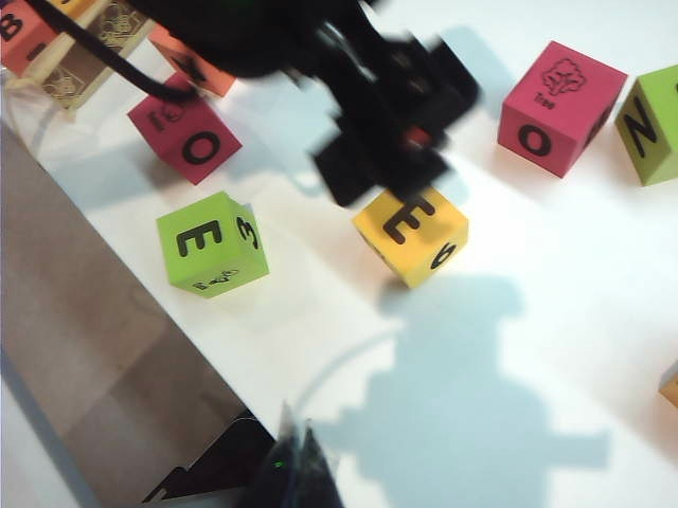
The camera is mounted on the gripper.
How far across, left or right, is the orange block located at 196,69 from the jaws? Reply in plain English.
Answer:
To line the gripper up with the orange block located at 196,69, it needs to move 115 mm to the left.
How far is the orange block located at 196,69 from me, looking through this camera? Reply in plain English.
Answer:
Relative to the camera, the orange block located at 196,69 sits at a depth of 380 mm.
